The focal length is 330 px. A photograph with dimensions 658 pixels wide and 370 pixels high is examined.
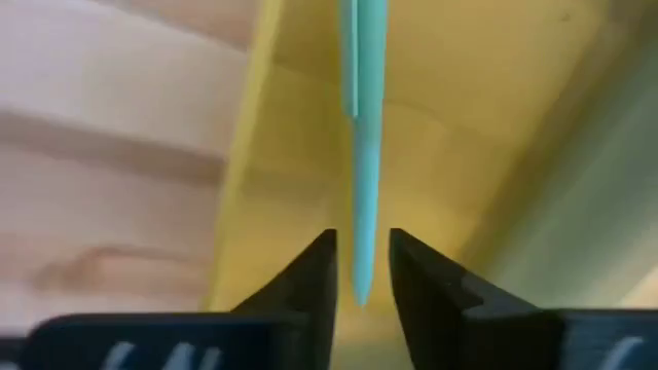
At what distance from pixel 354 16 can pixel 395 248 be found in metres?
0.07

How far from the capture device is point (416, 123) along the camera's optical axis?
121 millimetres

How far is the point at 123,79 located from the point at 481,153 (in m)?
0.13

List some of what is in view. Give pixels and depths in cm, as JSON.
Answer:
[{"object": "teal pen", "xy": [362, 154], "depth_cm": 12.1}]

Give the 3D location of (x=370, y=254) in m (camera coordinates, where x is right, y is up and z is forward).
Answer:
(0.016, -0.030, 0.149)

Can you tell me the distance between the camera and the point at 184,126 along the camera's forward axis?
10.5 centimetres

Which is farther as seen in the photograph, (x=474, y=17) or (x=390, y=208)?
(x=390, y=208)

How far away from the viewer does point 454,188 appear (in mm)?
142

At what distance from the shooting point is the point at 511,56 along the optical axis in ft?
0.38

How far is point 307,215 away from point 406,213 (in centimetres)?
4.3

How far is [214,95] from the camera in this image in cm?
10.2

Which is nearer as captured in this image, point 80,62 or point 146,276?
point 80,62

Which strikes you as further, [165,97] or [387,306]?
[387,306]

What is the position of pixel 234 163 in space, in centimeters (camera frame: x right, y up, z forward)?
(-3.5, 0.8, 11.5)

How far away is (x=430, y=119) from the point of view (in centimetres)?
12.2

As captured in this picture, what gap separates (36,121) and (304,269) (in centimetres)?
9.0

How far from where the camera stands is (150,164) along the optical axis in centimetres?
10.9

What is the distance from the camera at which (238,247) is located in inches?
5.26
